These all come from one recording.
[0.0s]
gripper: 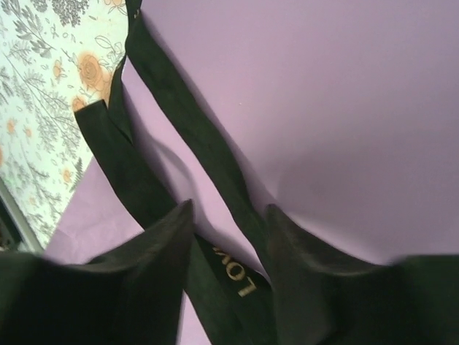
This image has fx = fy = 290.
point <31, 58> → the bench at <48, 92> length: 1.6 in
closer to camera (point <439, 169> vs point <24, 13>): point <439, 169>
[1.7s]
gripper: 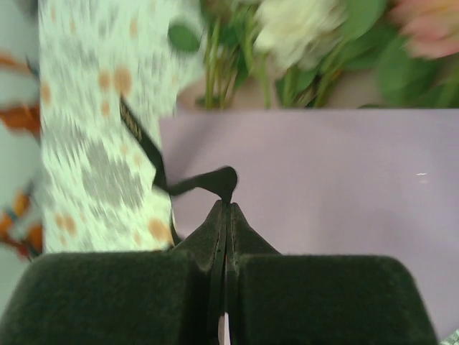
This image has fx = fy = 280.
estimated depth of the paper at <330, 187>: 8.2 in
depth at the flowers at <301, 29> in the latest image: 7.5 in
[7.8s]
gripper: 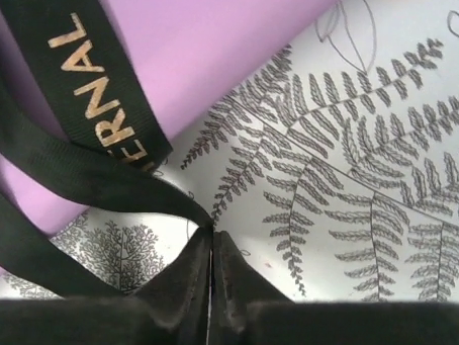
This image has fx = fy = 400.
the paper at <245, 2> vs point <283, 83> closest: the paper at <245, 2>
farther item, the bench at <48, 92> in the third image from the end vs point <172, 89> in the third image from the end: the bench at <48, 92> in the third image from the end
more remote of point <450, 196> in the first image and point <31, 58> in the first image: point <31, 58> in the first image
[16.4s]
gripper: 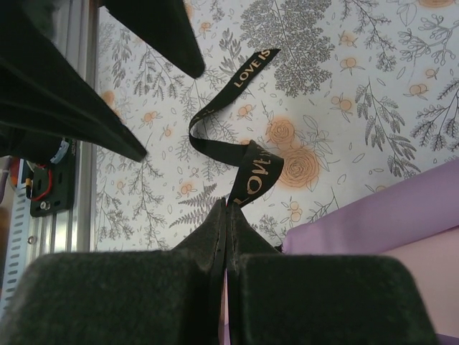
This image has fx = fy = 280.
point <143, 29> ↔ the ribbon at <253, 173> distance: 4.6 in
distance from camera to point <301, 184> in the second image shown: 8.6 in
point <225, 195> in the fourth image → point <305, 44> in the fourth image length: 7.4 in
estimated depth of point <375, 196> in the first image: 4.8 in
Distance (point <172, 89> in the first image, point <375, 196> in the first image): 4.5 in
